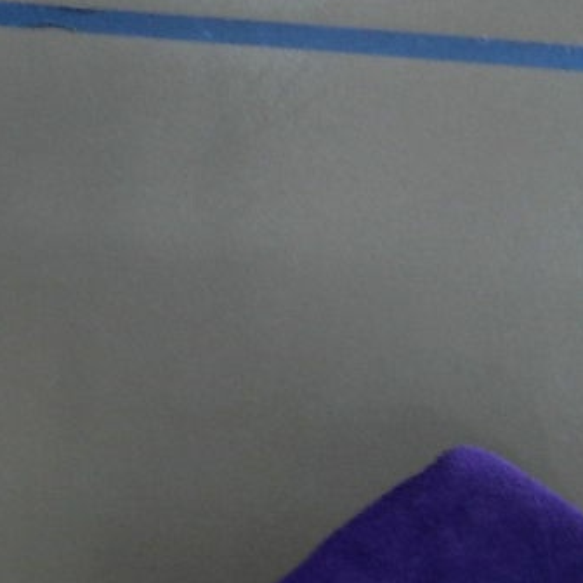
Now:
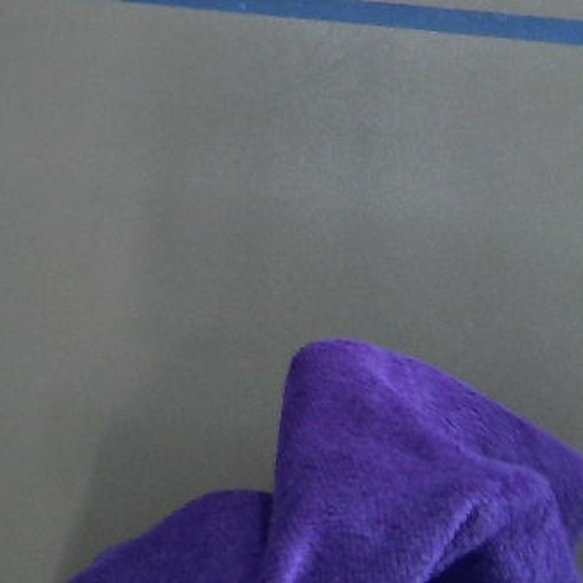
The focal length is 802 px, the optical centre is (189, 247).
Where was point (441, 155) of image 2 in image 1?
[433, 191]
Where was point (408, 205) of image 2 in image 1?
[404, 247]
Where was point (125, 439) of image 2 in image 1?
[115, 536]
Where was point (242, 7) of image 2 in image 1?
[205, 36]
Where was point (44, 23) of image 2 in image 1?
out of view
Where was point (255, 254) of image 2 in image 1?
[245, 310]
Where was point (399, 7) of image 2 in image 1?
[374, 33]
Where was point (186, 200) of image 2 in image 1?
[162, 253]
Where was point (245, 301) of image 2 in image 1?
[238, 364]
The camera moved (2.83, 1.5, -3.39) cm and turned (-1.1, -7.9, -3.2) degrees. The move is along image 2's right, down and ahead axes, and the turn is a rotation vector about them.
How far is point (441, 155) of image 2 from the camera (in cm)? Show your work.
Same point in image 1: (433, 191)
Lens distortion: small
Corrected for the turn = (433, 191) rotated by (1.1, 7.9, 3.2) degrees = (564, 190)
Disparity in x = 564 - 441 = 123 px
Pixels from centre = 564 - 189 = 375 px
Depth = (focal length * move right - pixels from centre * move ahead) / disparity = (802 * 2.83 - 375 * (-3.39)) / 123 = (2269.66 - (-1271.25)) / 123 = 3540.91 / 123 = 28.8 cm
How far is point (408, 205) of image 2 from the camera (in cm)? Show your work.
Same point in image 1: (404, 247)
Lens distortion: small
Corrected for the turn = (404, 247) rotated by (1.1, 7.9, 3.2) degrees = (528, 247)
Disparity in x = 528 - 408 = 120 px
Pixels from centre = 528 - 189 = 339 px
Depth = (focal length * move right - pixels from centre * move ahead) / disparity = (802 * 2.83 - 339 * (-3.39)) / 120 = (2269.66 - (-1149.21)) / 120 = 3418.87 / 120 = 28.5 cm
